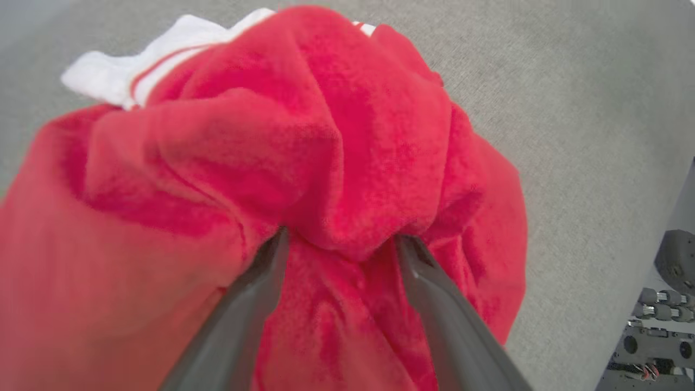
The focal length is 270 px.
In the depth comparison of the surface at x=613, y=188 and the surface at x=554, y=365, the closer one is the surface at x=554, y=365.
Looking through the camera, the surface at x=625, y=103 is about 183 mm away.
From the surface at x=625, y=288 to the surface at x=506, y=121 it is 128 mm.
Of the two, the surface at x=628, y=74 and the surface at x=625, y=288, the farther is the surface at x=628, y=74.
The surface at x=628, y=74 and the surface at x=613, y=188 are 99 mm apart.
